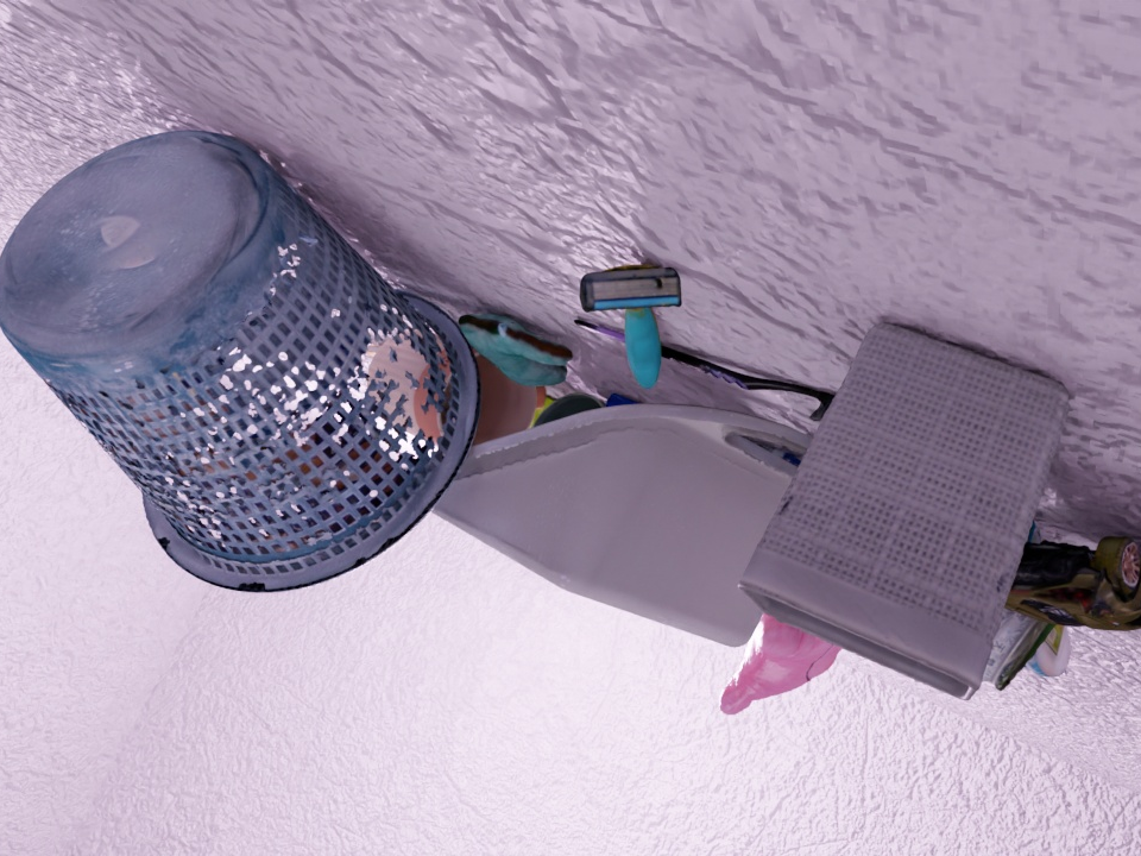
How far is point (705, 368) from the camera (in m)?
0.56
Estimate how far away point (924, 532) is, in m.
0.37
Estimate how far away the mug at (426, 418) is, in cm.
82.0
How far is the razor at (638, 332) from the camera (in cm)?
51.9
